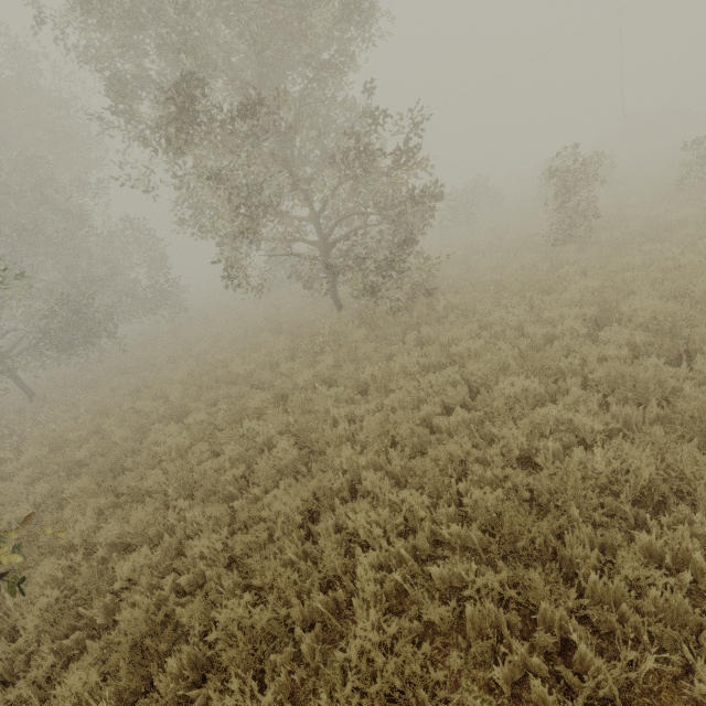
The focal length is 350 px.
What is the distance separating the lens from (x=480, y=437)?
548 centimetres

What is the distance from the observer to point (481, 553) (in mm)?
3770

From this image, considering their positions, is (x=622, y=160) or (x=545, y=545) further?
(x=622, y=160)

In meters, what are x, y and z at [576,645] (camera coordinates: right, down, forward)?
(1.85, 2.43, 2.93)

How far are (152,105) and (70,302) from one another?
34.0ft

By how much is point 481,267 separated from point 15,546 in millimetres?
13683

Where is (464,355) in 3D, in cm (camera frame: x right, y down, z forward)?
(230, 6, 724)

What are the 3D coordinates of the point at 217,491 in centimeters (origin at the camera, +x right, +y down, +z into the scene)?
(-226, 232, 591)

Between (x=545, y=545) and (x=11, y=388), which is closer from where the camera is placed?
(x=545, y=545)

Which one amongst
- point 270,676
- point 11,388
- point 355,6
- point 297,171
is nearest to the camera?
point 270,676

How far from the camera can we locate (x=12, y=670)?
423 cm

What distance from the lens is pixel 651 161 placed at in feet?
74.9

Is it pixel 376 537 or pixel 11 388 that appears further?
pixel 11 388

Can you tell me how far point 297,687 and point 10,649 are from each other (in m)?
3.79

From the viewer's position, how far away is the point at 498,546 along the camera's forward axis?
3605 mm

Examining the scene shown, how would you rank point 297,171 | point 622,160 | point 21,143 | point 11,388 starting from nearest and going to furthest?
point 297,171, point 21,143, point 11,388, point 622,160

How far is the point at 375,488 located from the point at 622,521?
274 cm

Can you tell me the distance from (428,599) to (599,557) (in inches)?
65.7

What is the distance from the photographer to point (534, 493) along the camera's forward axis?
415cm

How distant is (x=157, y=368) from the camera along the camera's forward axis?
15.4 meters

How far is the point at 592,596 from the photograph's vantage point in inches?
121

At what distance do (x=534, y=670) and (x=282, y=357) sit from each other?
931 cm

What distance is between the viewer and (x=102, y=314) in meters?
16.6
